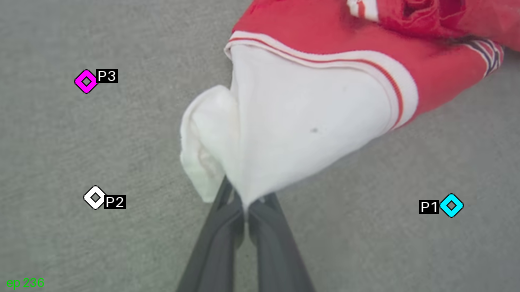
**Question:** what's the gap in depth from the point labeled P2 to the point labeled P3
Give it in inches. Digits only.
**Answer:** 1.0

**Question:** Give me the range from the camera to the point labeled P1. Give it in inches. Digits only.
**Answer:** 6.5

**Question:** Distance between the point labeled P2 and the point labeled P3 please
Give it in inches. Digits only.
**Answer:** 3.1

